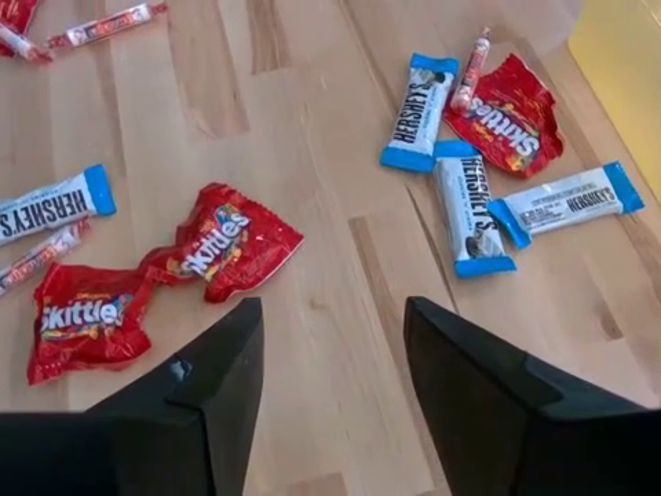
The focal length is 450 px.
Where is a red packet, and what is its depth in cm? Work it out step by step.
Location: (506, 124)
Edges: (479, 82), (544, 166)
Apparent size = √((544 - 479)² + (166 - 82)²) = 106 px
Real size ≈ 7.4 cm
Distance = focal length × real size / apparent size = 450 × 7.4 / 106 = 31.4 cm
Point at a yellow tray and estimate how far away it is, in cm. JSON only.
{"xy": [638, 39], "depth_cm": 26.8}
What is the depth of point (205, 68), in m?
0.328
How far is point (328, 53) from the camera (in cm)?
33.2
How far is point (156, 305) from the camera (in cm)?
26.2
